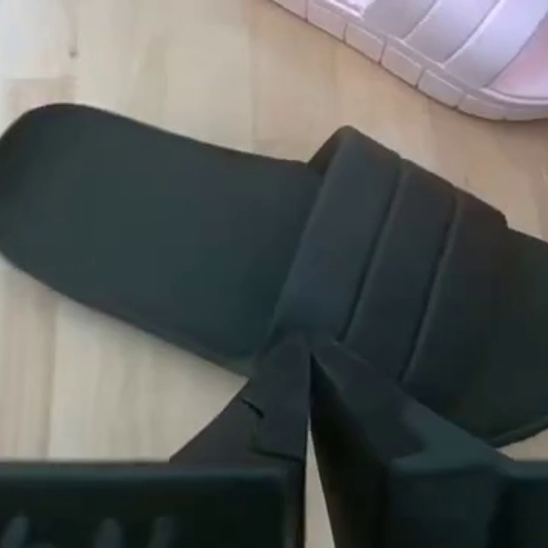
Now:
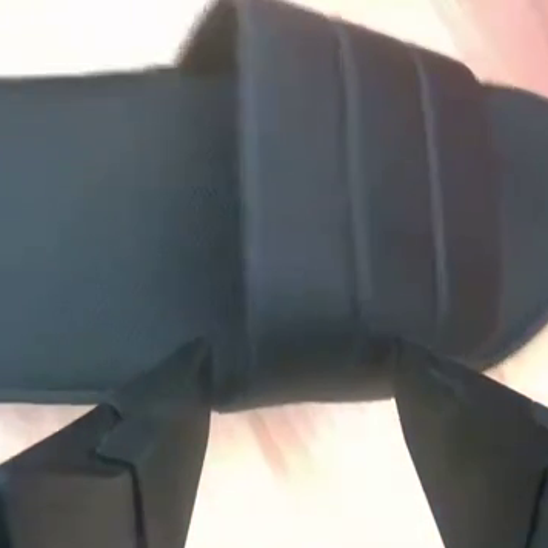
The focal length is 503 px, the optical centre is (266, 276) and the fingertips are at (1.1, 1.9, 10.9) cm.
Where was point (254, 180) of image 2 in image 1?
[309, 234]
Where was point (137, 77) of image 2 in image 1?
[277, 162]
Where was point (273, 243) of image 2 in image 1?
[306, 273]
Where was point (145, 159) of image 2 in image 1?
[265, 213]
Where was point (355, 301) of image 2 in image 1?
[346, 330]
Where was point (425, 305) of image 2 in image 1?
[400, 357]
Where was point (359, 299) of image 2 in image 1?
[349, 330]
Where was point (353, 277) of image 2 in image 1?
[350, 314]
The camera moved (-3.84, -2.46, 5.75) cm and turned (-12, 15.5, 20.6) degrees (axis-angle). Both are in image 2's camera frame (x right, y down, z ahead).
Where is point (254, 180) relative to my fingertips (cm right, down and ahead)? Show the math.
Same point in image 1: (309, 234)
Lens distortion: small
Corrected for the turn = (309, 234) rotated by (12, -15.5, -20.6) degrees = (135, 136)
Shift in x = 135 - 254 = -119 px
Pixels from centre = 135 - 266 = -131 px
Depth = (focal length * move right - pixels from centre * move ahead) / shift = (503 * (-3.84) - (-131) * 5.75) / (-119) = (-1931.52 - (-753.25)) / (-119) = -1178.27 / (-119) = 9.9 cm
Right of the camera = (x - centre x) * depth / focal length = (254 - 266) * 9.9 / 503 = -0.2 cm
Down from the camera = (y - centre y) * depth / focal length = (180 - 276) * 9.9 / 503 = -1.9 cm
From the fingertips = (right, down, depth) - fingertips = (-0.2, -1.9, 9.9) - (1.1, 1.9, 10.9) = (-1.3, -3.8, -1.0) cm
Would closing now pinch that exact spot? no
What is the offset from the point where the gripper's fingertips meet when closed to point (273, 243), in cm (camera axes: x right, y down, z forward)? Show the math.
Same point in image 1: (306, 273)
Lens distortion: small
Corrected for the turn = (306, 273) rotated by (12, -15.5, -20.6) degrees = (147, 177)
Shift in x = 147 - 273 = -126 px
Pixels from centre = 147 - 266 = -119 px
Depth = (focal length * move right - pixels from centre * move ahead) / shift = (503 * (-3.84) - (-119) * 5.75) / (-126) = (-1931.52 - (-684.25)) / (-126) = -1247.27 / (-126) = 9.9 cm
Right of the camera = (x - centre x) * depth / focal length = (273 - 266) * 9.9 / 503 = 0.1 cm
Down from the camera = (y - centre y) * depth / focal length = (243 - 276) * 9.9 / 503 = -0.6 cm
From the fingertips = (right, down, depth) - fingertips = (0.1, -0.6, 9.9) - (1.1, 1.9, 10.9) = (-1.0, -2.5, -1.0) cm
Would closing now pinch that exact spot? no
